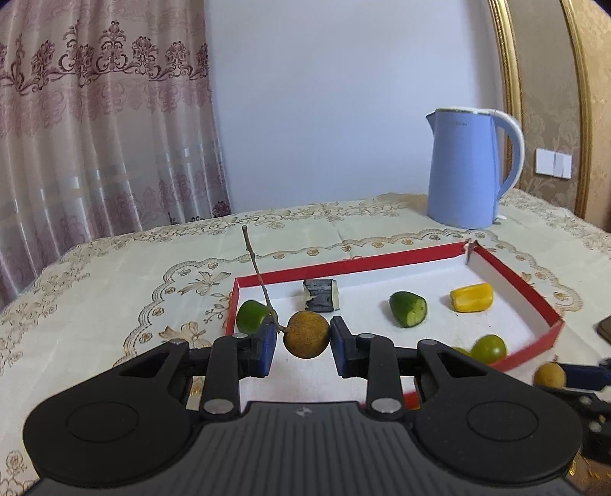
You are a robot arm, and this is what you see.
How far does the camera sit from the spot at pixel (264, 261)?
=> about 0.430m
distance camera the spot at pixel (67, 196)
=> about 0.649m
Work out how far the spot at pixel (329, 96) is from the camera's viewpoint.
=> about 1.049m
